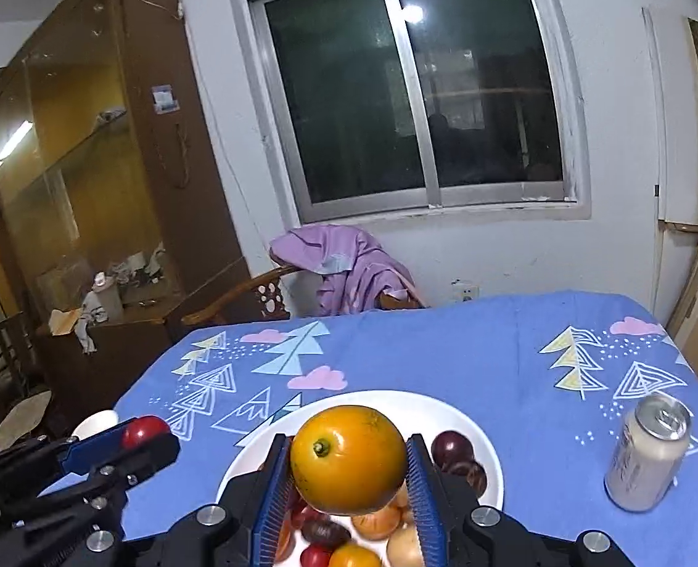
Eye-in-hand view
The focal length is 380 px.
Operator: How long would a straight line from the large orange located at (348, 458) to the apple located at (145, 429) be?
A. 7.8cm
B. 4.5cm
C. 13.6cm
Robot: C.
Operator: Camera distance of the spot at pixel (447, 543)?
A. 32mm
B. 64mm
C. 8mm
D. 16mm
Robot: B.
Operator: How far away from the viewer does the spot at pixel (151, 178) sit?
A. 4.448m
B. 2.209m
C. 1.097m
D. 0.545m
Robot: C.
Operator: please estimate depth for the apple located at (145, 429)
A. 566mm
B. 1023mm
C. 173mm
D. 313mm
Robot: C.
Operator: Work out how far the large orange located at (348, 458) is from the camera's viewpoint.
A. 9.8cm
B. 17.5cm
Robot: A.
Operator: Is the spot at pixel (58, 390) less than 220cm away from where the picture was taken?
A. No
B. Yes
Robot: B.
